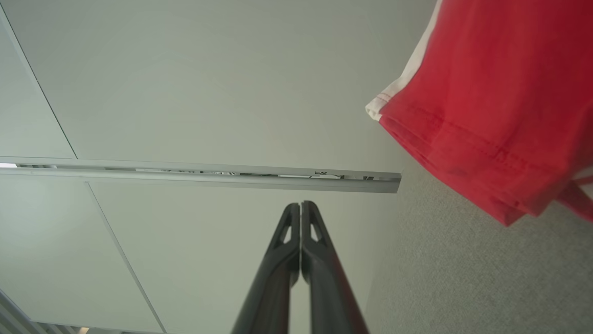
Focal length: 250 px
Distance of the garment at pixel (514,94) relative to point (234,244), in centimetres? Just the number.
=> 93.7
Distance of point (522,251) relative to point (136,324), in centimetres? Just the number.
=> 168.4
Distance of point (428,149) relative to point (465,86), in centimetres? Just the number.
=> 4.1
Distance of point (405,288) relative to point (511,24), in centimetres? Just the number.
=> 34.8
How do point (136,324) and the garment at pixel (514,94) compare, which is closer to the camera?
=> garment at pixel (514,94)
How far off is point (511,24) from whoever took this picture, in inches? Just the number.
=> 4.9
